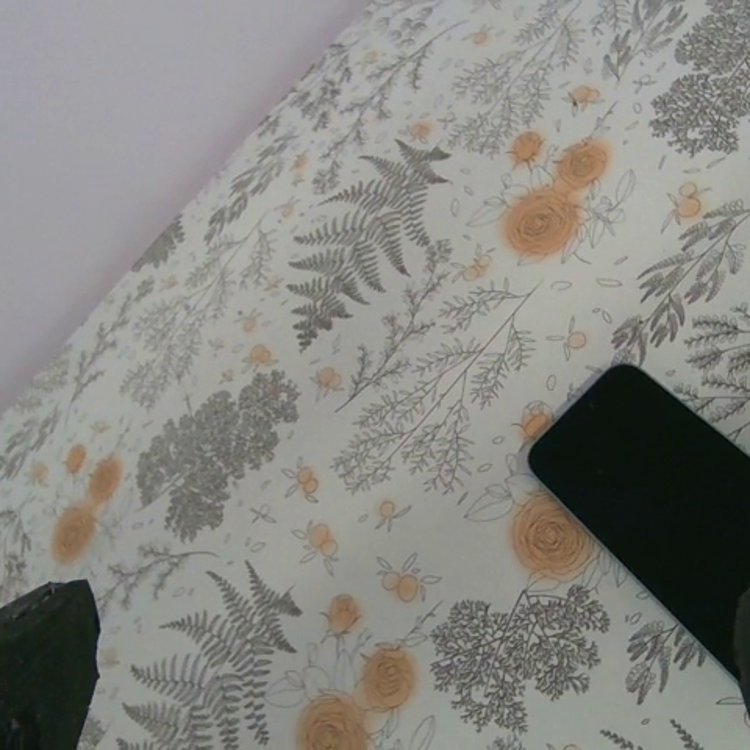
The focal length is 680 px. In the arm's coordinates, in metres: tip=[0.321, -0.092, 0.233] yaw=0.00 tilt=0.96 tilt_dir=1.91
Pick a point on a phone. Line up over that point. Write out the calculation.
Phone: at (703, 524)
Spot straight below the gripper: (650, 668)
Gap right in the picture ~ 0.031 m
Gap up in the picture ~ 0.055 m
Picture right, in the arm's axes = (cos(yaw), sin(yaw)) = (cos(0.00), sin(0.00)) = (1.000, 0.000)
Picture up, in the arm's axes = (-sin(yaw), cos(yaw)) = (0.000, 1.000)
Move = gap right * picture right + gap up * picture up = 0.031 * (1.000, 0.000) + 0.055 * (0.000, 1.000) = (0.031, 0.055) m
New position = tip + move = (0.321, -0.092) + (0.031, 0.055) = (0.352, -0.037) m
Distance to move = sqrt(0.031**2 + 0.055**2) = 0.063 m
Lined up before the move (within 0.02 m)? 0.063 >= 0.02, so no
